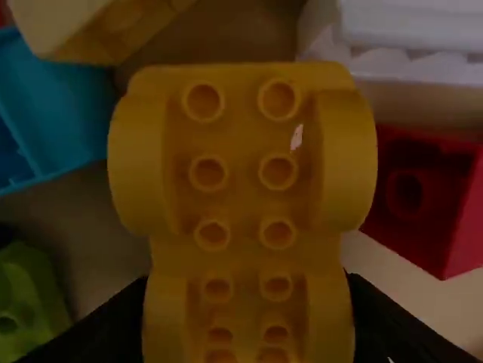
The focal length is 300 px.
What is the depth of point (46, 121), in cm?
6.9
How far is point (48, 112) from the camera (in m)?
0.068
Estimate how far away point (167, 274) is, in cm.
7.8
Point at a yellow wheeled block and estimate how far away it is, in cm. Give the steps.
Location: (244, 165)
Edges: (118, 212), (367, 212)
Span in pixels = 367 − 118 = 249 px
True span ≈ 5.6 cm
Depth = focal length × true span / span in pixels = 300 × 5.6 / 249 = 6.7 cm
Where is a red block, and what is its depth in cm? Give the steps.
Location: (425, 215)
Edges: (419, 265), (440, 136)
Span in pixels = √((440 − 419)² + (265 − 136)²) = 131 px
True span ≈ 3.2 cm
Depth = focal length × true span / span in pixels = 300 × 3.2 / 131 = 7.3 cm
